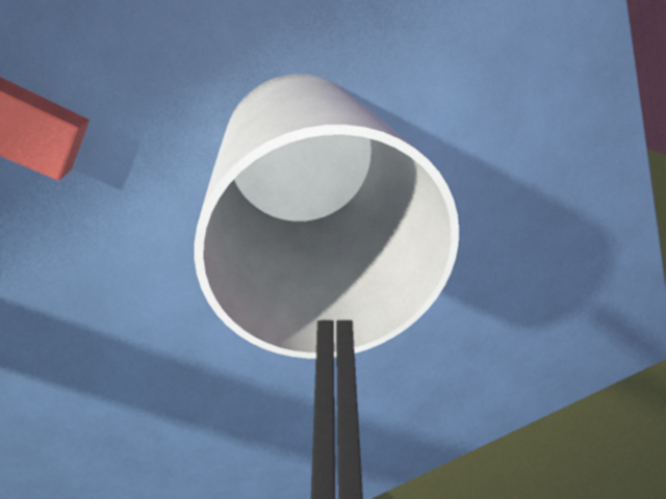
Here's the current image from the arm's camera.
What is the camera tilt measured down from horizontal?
59°
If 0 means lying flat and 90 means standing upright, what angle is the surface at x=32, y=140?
0°
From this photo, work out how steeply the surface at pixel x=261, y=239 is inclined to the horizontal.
89°
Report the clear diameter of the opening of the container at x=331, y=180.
102 millimetres
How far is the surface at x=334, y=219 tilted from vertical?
1°
